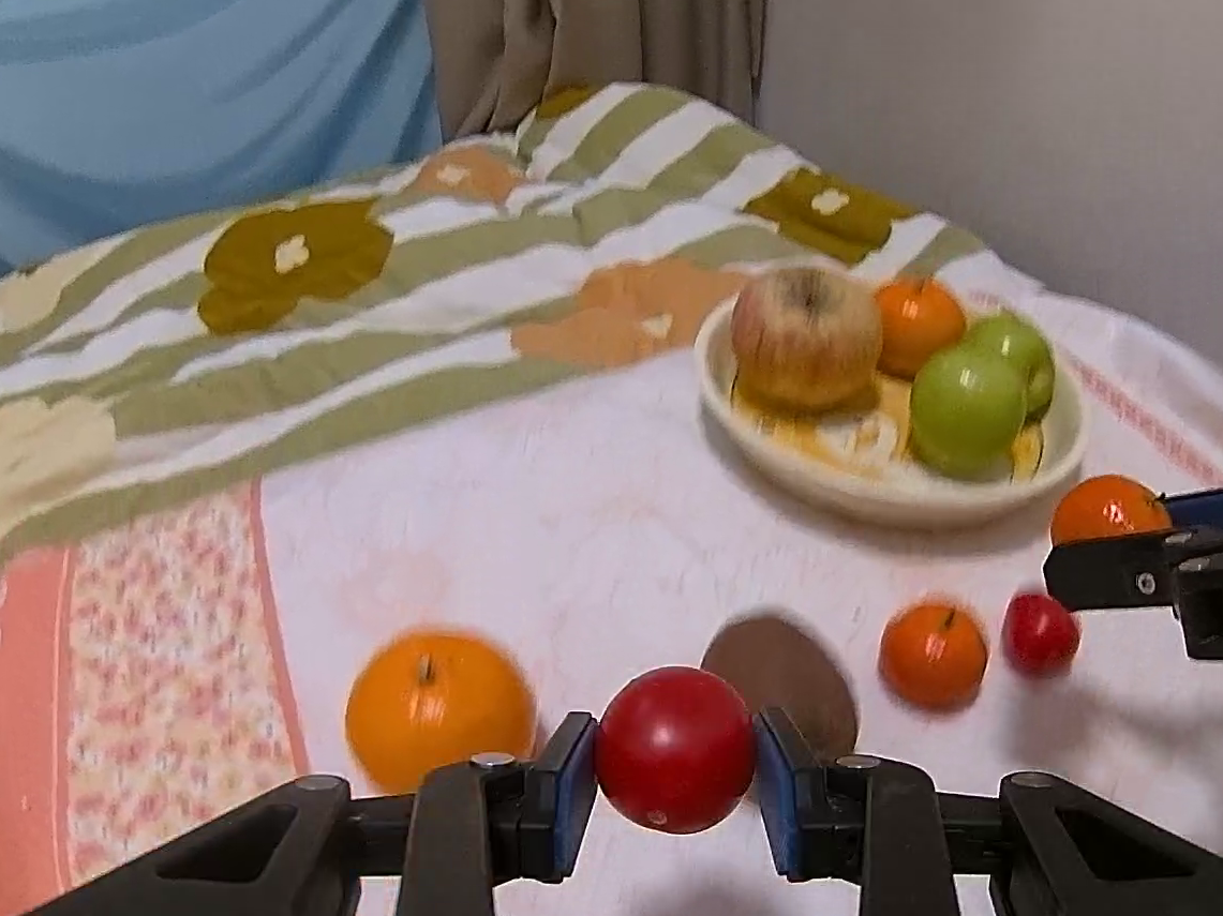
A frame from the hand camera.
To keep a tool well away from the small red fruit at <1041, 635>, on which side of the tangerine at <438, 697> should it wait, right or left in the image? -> Left.
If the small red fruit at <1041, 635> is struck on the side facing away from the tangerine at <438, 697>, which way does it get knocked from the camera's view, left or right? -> Left.
